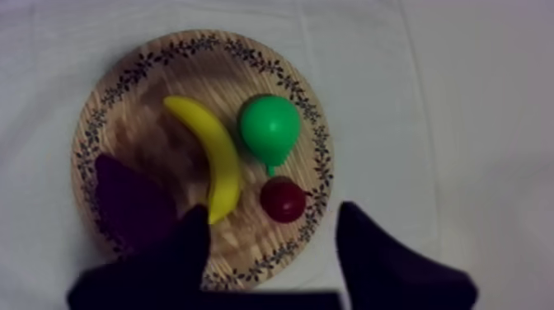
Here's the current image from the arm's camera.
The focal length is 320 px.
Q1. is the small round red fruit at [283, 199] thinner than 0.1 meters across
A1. Yep.

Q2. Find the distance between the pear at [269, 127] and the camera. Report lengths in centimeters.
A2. 32.4 centimeters.

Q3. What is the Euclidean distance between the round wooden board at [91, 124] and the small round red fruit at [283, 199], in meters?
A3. The distance is about 0.221 meters.

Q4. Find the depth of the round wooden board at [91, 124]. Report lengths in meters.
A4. I'd estimate 0.286 meters.

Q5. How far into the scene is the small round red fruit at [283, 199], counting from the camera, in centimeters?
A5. The camera is 34.3 centimeters from the small round red fruit at [283, 199].

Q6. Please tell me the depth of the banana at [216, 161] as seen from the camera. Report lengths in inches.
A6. That's 12.6 inches.

